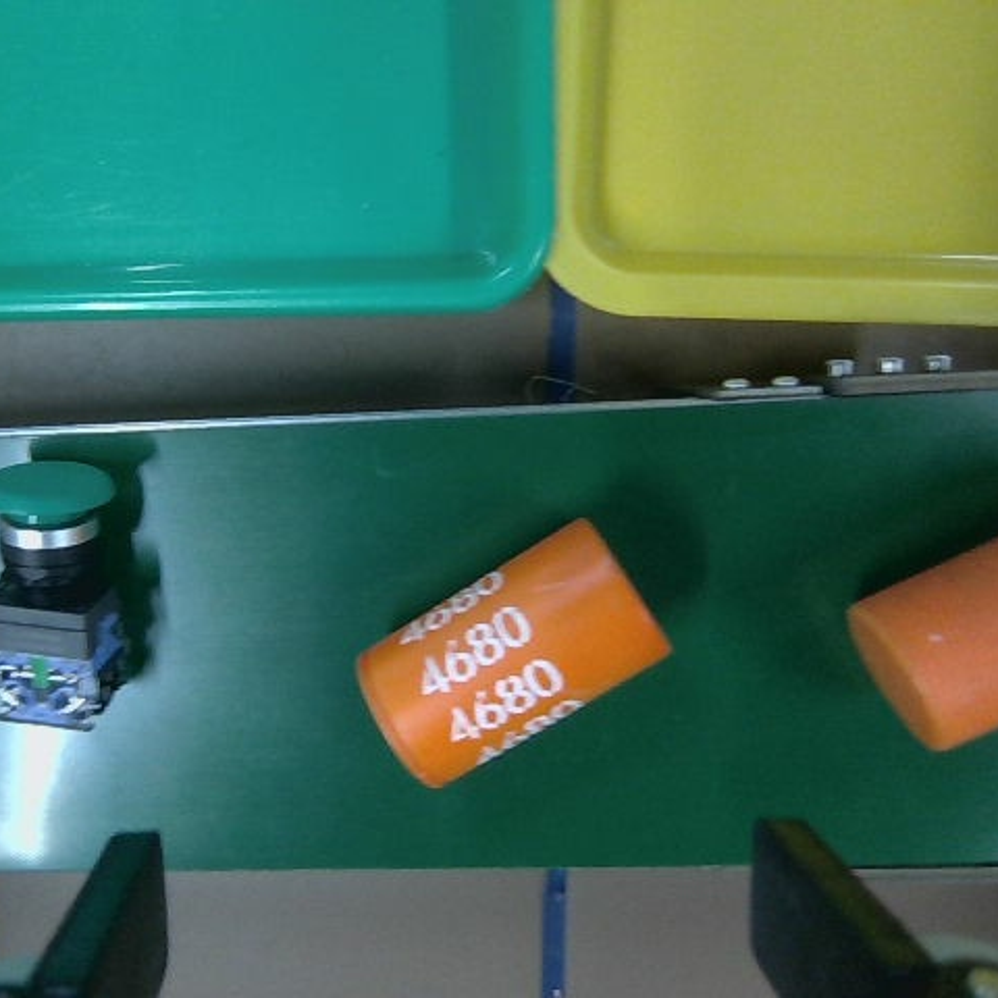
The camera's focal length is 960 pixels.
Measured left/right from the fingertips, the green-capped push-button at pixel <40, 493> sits 0.115 meters left.
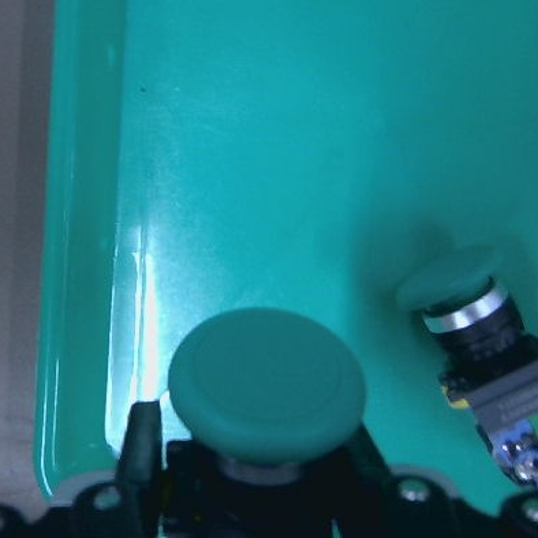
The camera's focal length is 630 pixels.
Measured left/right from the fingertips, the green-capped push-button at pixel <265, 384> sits 0.003 meters right.
